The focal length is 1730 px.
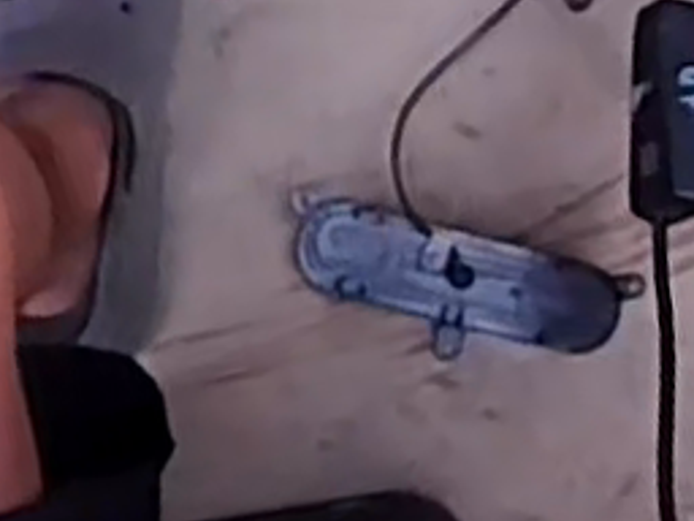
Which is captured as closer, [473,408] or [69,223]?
[69,223]

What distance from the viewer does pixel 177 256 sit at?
0.833 meters

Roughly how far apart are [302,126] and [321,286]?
82 mm

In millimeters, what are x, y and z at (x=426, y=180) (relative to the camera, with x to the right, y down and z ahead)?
(39, -39, 847)

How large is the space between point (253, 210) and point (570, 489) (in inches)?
8.00

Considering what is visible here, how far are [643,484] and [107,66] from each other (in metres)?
0.314

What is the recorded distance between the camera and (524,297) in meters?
0.808

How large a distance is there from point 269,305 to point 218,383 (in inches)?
1.76

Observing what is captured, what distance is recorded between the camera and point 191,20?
82.2 centimetres

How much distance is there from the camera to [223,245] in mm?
836

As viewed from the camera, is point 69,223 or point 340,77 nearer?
point 69,223

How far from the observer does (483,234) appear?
0.829 metres

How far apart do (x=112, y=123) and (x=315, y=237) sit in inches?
4.27

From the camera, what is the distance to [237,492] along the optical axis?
83.5 cm

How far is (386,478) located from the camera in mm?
845

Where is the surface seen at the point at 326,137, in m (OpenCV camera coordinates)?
(-0.010, -0.059, 0.835)

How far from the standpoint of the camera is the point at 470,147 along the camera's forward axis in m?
0.841

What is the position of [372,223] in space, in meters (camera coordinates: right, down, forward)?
(0.012, -0.017, 0.803)

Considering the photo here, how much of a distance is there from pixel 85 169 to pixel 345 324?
0.534 feet

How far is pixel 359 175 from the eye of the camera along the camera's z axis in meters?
0.837
